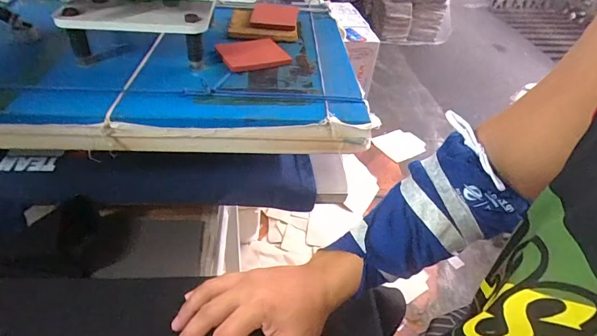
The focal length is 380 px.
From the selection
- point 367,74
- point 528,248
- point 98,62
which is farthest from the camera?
point 367,74

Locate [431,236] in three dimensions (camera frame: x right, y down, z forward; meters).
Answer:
(0.123, 0.063, 0.354)

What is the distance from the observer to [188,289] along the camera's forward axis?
407 millimetres

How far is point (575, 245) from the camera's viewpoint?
183 mm

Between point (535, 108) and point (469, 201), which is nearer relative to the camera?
point (535, 108)

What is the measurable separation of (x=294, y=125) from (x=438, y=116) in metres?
2.198

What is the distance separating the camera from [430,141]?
2.251 metres

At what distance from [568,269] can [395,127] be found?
7.781ft

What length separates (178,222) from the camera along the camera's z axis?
603 mm

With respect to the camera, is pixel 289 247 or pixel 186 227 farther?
pixel 289 247

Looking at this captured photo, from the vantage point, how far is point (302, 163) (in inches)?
21.90

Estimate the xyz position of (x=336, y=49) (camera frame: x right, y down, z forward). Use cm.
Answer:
(6.2, -19.2, 62.3)

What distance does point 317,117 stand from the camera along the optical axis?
46.4 cm

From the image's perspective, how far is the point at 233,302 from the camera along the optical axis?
0.355 meters

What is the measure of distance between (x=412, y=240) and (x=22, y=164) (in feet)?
1.739

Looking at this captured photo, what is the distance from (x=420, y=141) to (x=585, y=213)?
2224mm

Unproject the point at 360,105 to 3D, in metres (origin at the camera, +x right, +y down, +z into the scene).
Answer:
(0.080, -0.080, 0.494)

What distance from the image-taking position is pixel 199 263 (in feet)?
1.827

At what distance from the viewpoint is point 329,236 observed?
1.653 meters

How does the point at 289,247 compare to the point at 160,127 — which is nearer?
the point at 160,127

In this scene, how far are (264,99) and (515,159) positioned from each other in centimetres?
29.4

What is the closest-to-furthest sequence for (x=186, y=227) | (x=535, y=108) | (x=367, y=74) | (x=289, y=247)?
(x=535, y=108), (x=186, y=227), (x=289, y=247), (x=367, y=74)
